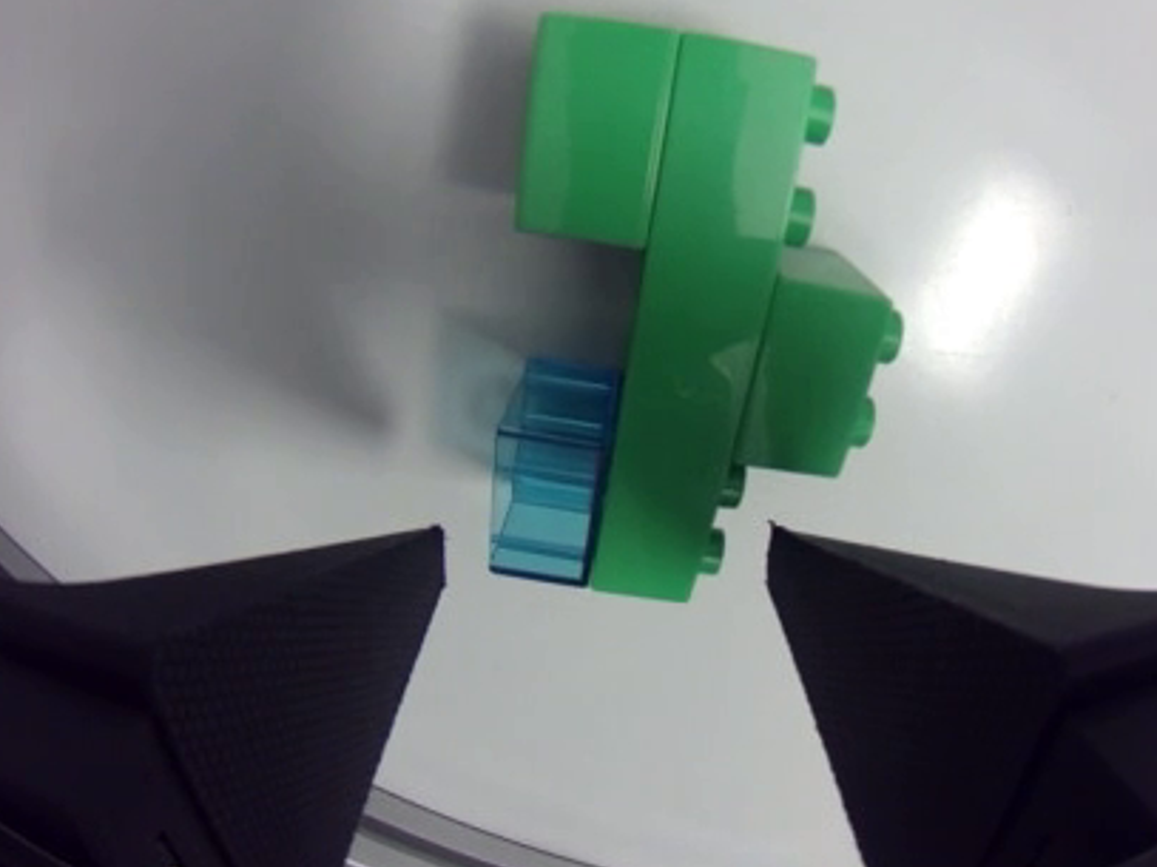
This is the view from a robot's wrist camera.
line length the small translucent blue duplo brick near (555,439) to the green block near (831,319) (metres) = 0.05
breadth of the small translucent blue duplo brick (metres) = 0.02
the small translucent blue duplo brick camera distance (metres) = 0.11
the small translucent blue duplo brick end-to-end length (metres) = 0.04
